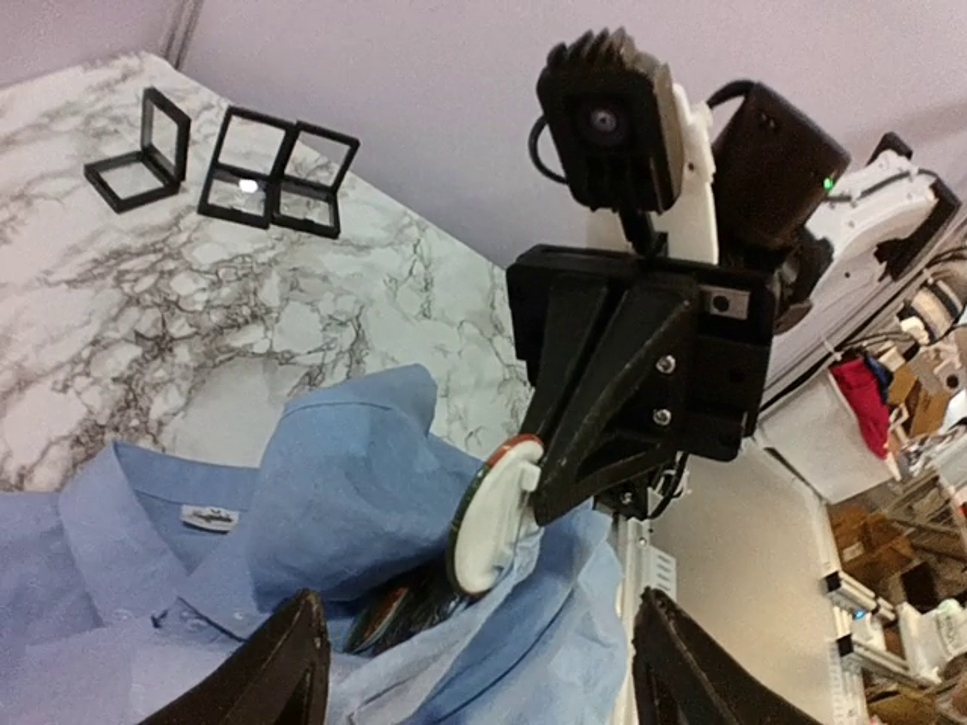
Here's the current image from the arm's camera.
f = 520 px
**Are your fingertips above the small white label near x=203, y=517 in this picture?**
no

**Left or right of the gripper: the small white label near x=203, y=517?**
left

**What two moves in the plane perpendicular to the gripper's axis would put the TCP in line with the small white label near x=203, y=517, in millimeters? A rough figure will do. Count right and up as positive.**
(-156, -101)

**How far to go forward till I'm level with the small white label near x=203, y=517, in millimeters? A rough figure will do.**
128

